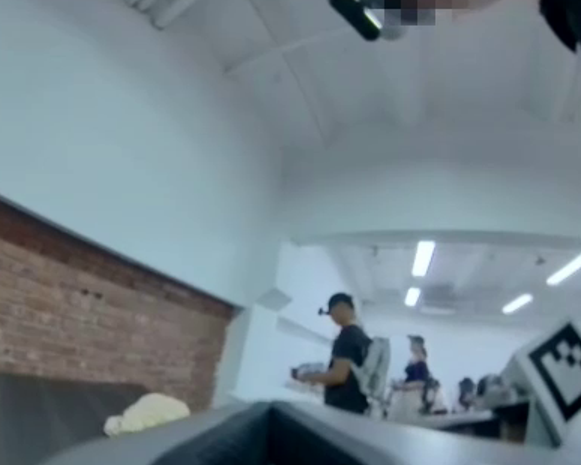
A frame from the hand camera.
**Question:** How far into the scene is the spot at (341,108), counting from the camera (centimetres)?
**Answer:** 212.1 centimetres.

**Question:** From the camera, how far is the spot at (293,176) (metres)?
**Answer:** 2.325 metres.

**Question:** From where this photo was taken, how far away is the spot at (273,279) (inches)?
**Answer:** 66.3 inches.

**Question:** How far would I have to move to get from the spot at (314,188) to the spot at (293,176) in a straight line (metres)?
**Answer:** 0.321 metres.

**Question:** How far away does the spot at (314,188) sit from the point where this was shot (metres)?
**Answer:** 2.119 metres.

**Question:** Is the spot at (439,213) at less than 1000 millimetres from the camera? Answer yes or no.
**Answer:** No.

